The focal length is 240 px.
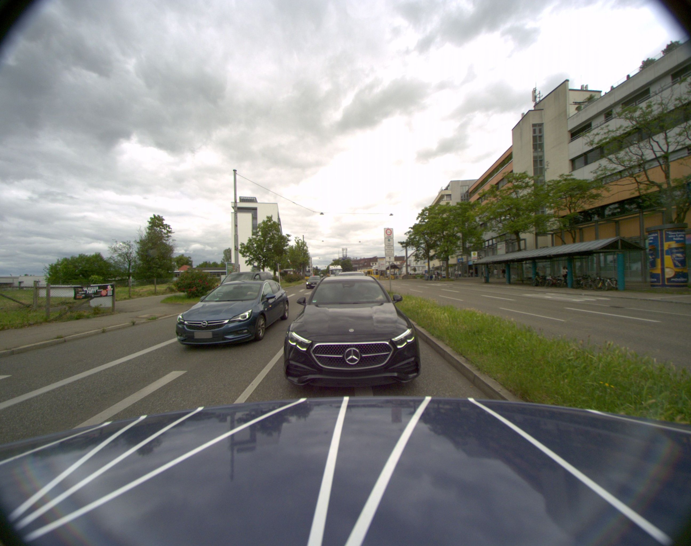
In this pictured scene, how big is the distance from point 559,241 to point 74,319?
43030 mm

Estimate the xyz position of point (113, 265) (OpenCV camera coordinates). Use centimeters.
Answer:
(-4127, -179, 4291)

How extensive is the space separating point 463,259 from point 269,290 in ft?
178

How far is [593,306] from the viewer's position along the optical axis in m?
12.1

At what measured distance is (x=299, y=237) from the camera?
5571 cm

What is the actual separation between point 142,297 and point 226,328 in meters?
17.7

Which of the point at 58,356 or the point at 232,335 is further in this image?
the point at 58,356

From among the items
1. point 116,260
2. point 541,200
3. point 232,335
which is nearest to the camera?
point 232,335

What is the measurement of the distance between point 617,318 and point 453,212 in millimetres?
35939

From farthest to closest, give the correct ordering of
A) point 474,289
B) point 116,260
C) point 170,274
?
point 170,274, point 116,260, point 474,289

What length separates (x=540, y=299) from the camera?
51.1 feet

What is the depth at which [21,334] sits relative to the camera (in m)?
7.19

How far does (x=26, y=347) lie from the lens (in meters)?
5.92

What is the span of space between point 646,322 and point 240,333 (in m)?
12.9

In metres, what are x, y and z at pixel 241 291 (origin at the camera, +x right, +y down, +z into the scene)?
(-2.90, 0.44, 6.71)

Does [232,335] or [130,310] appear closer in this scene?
[232,335]

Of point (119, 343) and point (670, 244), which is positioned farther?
point (670, 244)

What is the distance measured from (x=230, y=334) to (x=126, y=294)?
61.1ft

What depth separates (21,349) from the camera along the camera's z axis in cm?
579

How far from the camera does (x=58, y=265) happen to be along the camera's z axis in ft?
121

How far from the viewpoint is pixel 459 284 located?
30.9 metres

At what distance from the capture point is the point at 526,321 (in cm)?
826

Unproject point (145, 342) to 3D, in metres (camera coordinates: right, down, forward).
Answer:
(-5.37, 1.79, 6.46)
